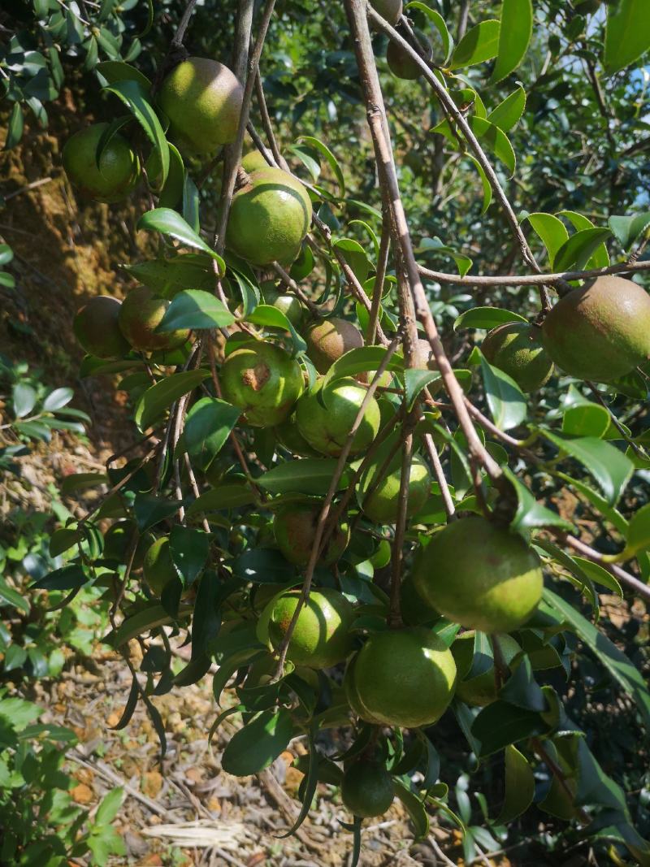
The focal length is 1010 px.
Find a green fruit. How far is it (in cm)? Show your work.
Location: (479, 576)
Edge pixels: (424, 552), (538, 602)
Apparent size = √((538 − 424)² + (602 − 552)²) = 124 px
Actual size ≈ 4.0 cm
Distance = focal length × actual size / apparent size = 1010 × 4.0 / 124 = 32.6 cm
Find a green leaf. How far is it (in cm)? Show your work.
Location: (144, 117)
Edge pixels: (124, 80), (166, 179)
Apparent size = √((166 − 124)² + (179 − 80)²) = 108 px
Actual size ≈ 4.2 cm
Distance = focal length × actual size / apparent size = 1010 × 4.2 / 108 = 39.3 cm
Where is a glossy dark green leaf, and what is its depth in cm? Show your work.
Location: (166, 396)
Edge pixels: (134, 418), (206, 370)
Apparent size = √((206 − 134)² + (418 − 370)²) = 87 px
Actual size ≈ 3.7 cm
Distance = focal length × actual size / apparent size = 1010 × 3.7 / 87 = 43.0 cm
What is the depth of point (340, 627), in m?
0.400
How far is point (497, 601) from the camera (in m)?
0.321
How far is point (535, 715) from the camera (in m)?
0.339
